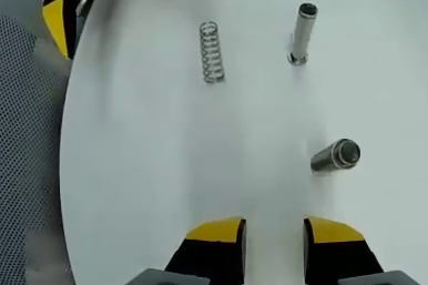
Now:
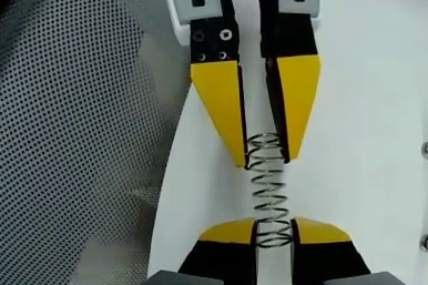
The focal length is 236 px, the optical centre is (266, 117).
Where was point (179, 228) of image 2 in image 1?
[69, 190]
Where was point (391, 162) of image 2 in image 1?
[249, 76]
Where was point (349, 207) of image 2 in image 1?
[203, 134]
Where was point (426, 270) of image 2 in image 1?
[336, 200]
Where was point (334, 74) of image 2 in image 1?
[182, 11]
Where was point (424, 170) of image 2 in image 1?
[297, 77]
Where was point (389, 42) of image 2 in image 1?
out of view
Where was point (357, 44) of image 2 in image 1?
out of view
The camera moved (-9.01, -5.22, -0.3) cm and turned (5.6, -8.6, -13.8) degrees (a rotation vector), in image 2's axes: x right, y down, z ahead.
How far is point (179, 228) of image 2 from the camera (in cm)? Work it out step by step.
Match in image 1: (69, 190)
Lens distortion: too large to triangulate
Depth ≈ 16.5 cm
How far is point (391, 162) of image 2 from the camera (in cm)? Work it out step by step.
Match in image 1: (249, 76)
Lens distortion: too large to triangulate
Depth ≈ 18.2 cm
